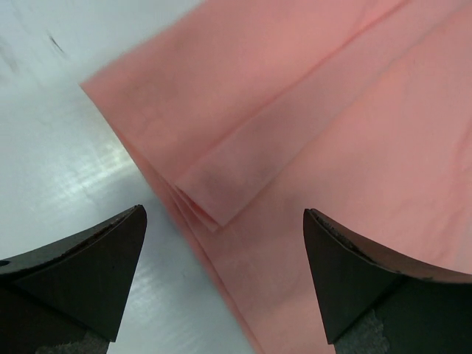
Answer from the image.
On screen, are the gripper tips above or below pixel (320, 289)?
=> In the shot, the gripper tips are above pixel (320, 289).
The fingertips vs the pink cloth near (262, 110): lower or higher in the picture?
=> The fingertips are lower in the picture.
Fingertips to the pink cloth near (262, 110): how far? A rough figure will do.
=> It's 8 centimetres.
